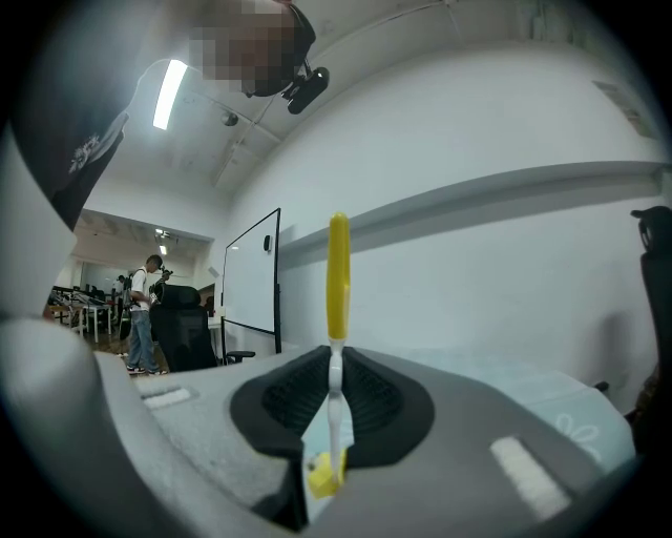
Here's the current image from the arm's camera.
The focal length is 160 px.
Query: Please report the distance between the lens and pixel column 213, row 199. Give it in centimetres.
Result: 249.7
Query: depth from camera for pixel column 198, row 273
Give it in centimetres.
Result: 422.1
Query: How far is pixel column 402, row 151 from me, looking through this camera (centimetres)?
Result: 78.9
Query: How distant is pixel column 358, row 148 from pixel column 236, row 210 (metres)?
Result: 2.356
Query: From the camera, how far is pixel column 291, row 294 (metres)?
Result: 1.417
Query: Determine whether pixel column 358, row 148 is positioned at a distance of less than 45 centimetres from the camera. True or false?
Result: False.
